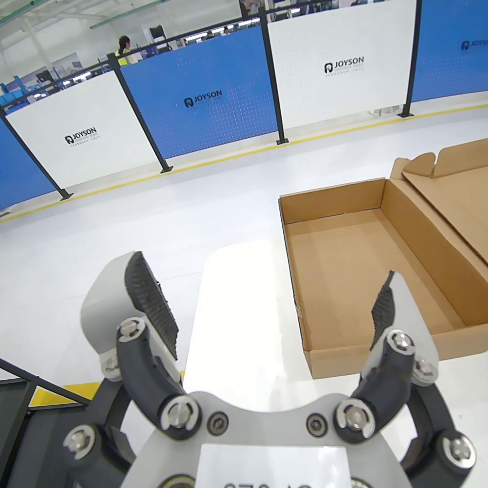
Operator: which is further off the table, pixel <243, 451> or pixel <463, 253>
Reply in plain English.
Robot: It's pixel <243, 451>.
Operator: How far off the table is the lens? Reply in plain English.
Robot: The camera is at 30.4 centimetres.
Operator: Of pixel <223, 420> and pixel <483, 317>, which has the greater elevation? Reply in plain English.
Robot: It's pixel <223, 420>.
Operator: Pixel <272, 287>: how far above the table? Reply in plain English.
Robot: It's 0.0 centimetres up.
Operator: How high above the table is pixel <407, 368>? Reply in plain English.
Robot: It's 22.1 centimetres up.
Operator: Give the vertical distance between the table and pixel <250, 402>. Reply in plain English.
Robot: It's 0.0 centimetres up.
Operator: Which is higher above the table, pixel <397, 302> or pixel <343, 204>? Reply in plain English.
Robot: Pixel <397, 302> is higher.
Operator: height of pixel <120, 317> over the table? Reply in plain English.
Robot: It's 23.8 centimetres up.
